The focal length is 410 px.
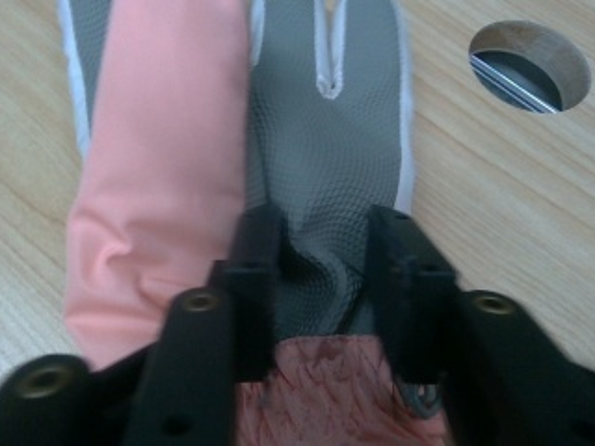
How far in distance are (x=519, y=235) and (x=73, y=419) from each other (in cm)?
13.8

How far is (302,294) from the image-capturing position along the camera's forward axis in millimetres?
96

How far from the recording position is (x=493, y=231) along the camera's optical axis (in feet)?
0.453

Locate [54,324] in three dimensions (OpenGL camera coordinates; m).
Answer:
(-0.071, -0.030, -0.115)

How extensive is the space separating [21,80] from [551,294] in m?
0.201

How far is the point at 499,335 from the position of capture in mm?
63

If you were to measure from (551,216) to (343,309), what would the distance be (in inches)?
3.65

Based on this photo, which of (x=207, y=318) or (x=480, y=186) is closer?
(x=207, y=318)

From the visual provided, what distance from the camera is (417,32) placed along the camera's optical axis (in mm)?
173

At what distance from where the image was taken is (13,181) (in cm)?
13.2

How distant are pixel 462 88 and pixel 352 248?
10.1 cm

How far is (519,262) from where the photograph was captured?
0.134m

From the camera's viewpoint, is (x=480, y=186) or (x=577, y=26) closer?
(x=480, y=186)

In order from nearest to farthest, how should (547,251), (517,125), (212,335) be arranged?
(212,335), (547,251), (517,125)

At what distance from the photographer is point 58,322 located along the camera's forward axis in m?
0.115

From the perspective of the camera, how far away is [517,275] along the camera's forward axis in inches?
5.21

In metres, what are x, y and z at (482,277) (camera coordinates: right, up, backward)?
(0.059, -0.018, -0.131)
